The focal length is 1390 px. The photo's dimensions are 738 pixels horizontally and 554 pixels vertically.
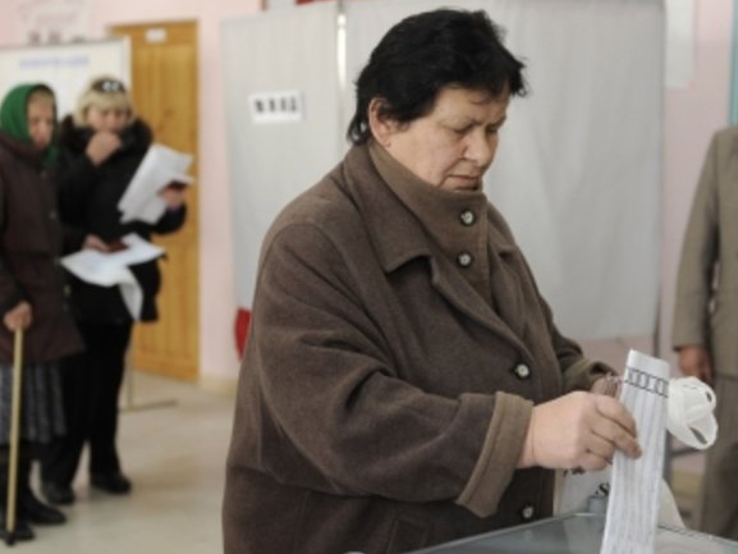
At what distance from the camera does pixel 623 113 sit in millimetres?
4447

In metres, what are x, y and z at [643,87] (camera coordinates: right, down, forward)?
(0.89, -0.61, 4.49)

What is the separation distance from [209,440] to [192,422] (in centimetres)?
38

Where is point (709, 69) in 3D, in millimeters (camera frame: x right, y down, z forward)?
(1202, -732, 4896)

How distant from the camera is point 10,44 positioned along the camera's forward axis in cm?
799

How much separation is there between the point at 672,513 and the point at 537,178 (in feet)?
8.70

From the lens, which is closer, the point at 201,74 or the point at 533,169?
the point at 533,169

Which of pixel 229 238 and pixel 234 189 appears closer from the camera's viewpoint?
pixel 234 189

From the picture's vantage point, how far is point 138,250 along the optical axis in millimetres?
4936

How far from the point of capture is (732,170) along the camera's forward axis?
12.4ft

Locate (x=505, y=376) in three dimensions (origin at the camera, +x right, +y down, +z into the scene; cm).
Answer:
(17, 12, 170)

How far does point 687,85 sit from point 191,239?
3.07 meters

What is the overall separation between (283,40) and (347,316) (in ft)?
10.6

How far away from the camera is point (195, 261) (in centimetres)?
719

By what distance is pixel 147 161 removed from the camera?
489cm

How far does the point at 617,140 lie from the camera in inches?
175

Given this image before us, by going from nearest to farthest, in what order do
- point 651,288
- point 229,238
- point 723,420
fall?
point 723,420 → point 651,288 → point 229,238

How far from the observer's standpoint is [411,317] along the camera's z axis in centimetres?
168

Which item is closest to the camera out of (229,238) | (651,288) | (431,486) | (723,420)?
(431,486)

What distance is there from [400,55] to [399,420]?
439mm

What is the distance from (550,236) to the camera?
14.3 feet

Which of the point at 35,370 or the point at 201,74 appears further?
the point at 201,74

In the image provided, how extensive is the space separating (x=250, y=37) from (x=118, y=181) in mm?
704
